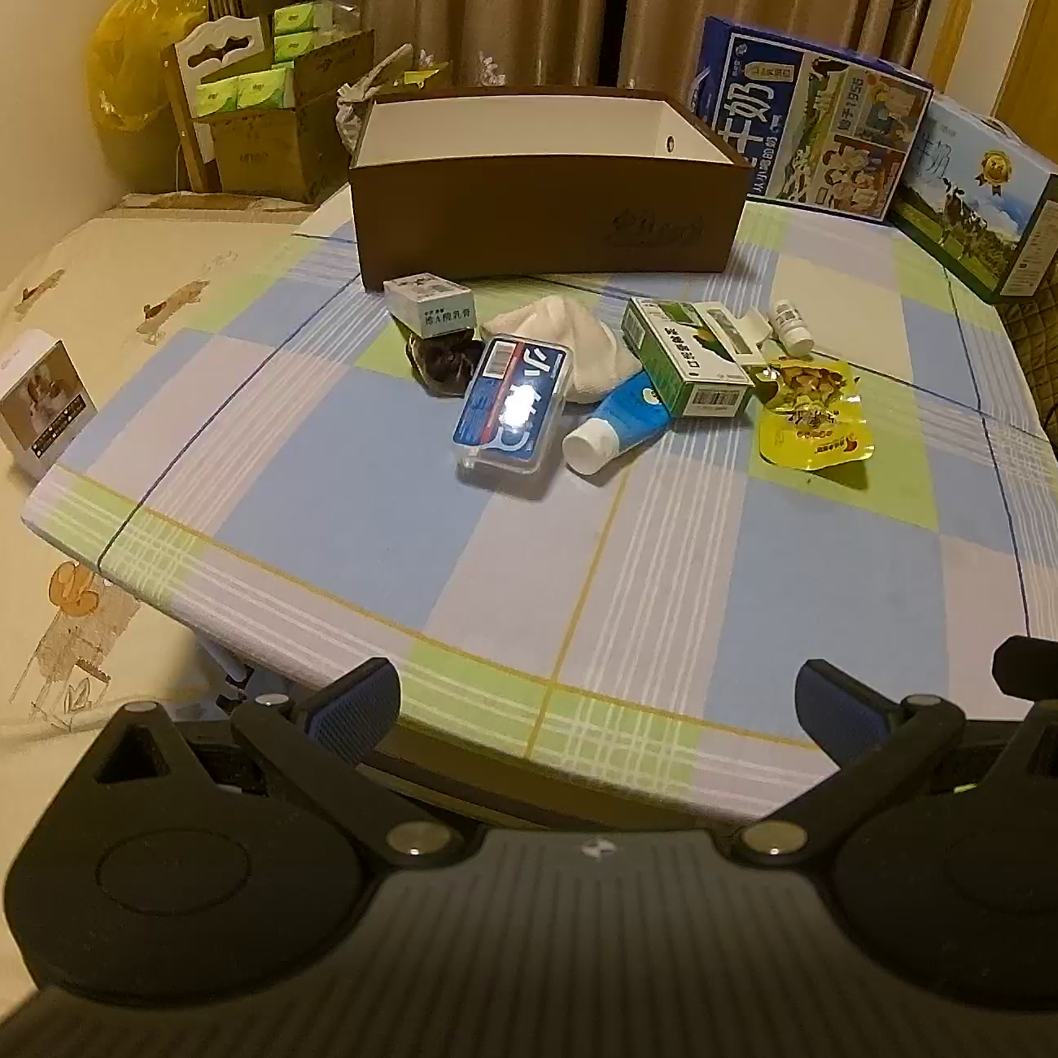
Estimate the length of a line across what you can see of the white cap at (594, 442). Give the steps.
Physical size ≈ 3.5 cm
Endpoints: (567, 464), (613, 429)
Size in pixels = √((613 − 567)² + (464 − 429)²) = 58 px
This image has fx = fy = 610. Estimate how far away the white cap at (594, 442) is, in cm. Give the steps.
Depth = focal length × physical size / size in pixels = 610 × 3.5 / 58 = 36.8 cm
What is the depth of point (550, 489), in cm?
36.7
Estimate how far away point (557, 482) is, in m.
0.371
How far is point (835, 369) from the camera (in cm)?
44.2
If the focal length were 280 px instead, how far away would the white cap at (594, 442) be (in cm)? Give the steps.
Depth = focal length × physical size / size in pixels = 280 × 3.5 / 58 = 16.9 cm
